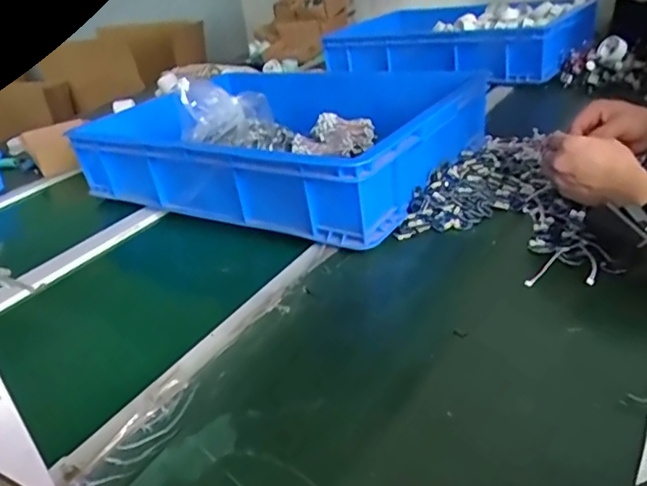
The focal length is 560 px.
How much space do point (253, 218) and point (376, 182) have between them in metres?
0.199

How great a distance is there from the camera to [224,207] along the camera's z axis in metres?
0.812

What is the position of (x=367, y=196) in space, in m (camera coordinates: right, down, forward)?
(0.052, -0.055, 0.662)

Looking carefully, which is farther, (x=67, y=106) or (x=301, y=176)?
(x=67, y=106)

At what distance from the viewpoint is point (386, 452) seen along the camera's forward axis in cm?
42.5

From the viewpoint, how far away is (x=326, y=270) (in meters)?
0.651

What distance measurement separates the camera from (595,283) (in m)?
0.591

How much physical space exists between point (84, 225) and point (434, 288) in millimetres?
861

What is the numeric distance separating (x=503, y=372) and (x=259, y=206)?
40.0 cm

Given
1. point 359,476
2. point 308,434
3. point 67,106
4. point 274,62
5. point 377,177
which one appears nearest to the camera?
point 359,476

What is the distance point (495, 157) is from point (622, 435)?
53.9 cm

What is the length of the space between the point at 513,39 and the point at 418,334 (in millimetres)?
940

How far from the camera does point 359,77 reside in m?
1.493

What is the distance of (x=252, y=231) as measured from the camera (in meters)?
0.799

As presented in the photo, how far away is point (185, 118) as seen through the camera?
0.934 meters

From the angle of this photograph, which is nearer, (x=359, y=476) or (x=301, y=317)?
(x=359, y=476)

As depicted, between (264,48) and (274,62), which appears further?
(264,48)

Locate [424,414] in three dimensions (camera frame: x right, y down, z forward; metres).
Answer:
(0.083, 0.141, 0.457)

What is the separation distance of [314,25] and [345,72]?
53.7 cm

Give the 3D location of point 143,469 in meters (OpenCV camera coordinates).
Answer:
(-0.141, 0.177, 0.435)

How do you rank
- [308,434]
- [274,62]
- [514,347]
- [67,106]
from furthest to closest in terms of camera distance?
[67,106]
[274,62]
[514,347]
[308,434]

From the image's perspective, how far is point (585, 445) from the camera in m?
0.425

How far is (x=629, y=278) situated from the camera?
22.32 inches
